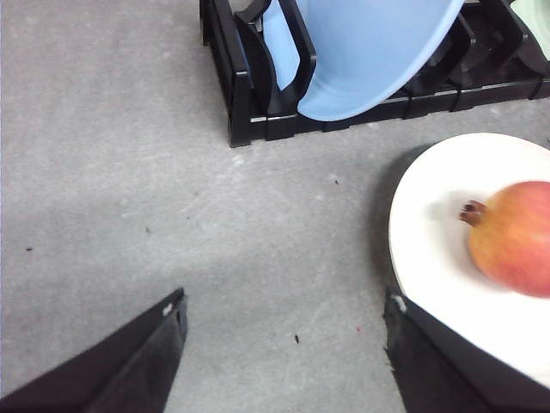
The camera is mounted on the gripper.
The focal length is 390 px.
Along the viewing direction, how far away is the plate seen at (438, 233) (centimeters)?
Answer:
30.8 cm from the camera.
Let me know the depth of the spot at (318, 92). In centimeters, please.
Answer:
I'd say 31.1 cm.
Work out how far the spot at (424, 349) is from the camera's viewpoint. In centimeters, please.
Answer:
Estimated at 9.5 cm.
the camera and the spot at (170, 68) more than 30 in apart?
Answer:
no
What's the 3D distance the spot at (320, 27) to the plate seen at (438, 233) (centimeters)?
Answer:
19.0 cm
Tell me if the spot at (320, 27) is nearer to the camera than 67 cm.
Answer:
yes
